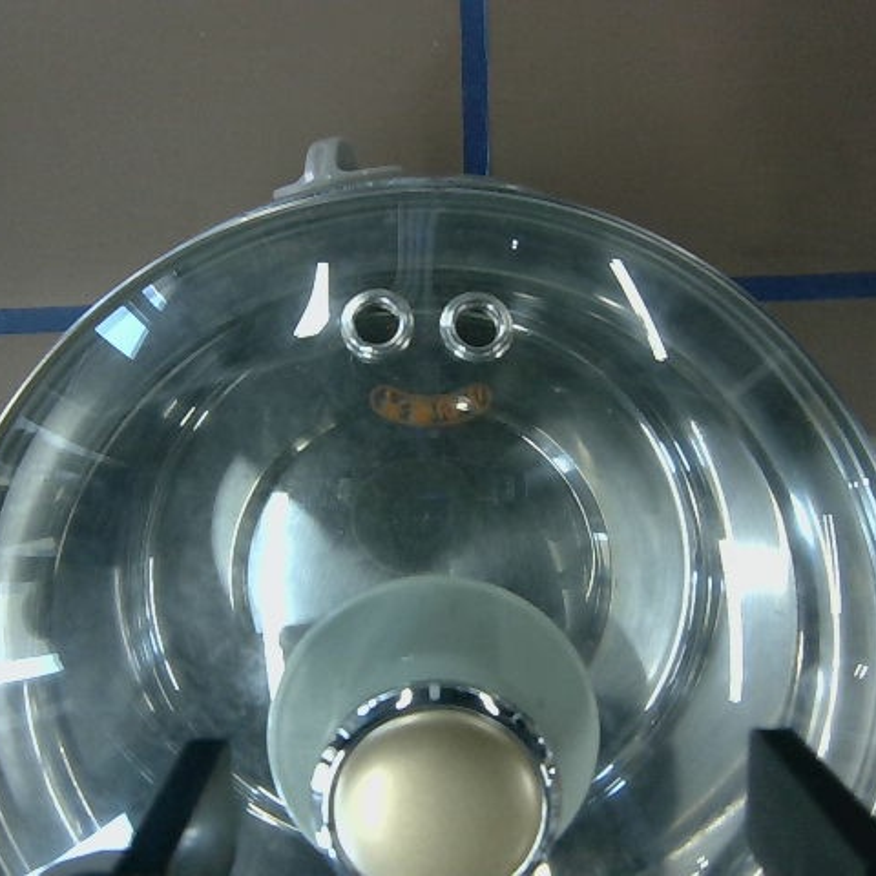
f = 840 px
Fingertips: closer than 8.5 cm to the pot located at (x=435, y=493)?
no
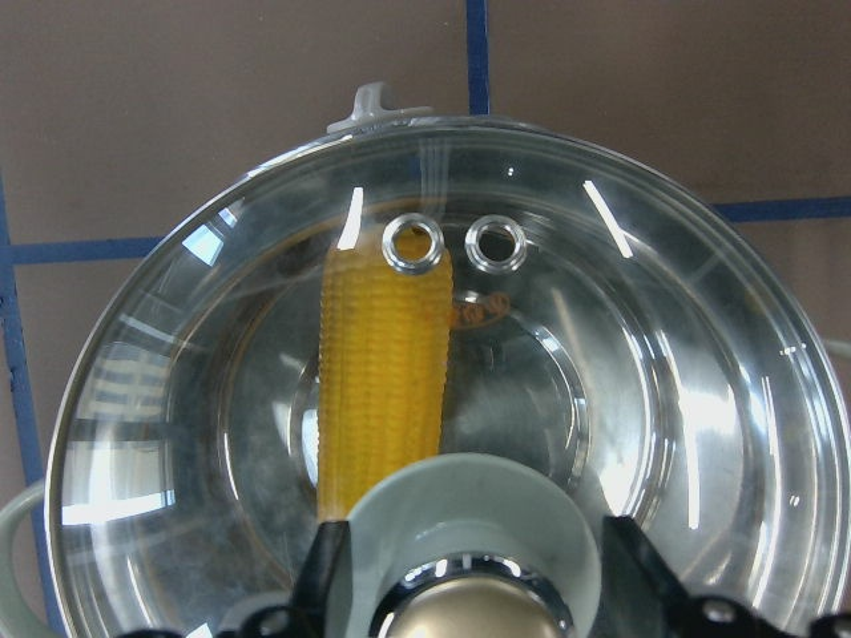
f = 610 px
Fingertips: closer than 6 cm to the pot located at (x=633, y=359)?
no
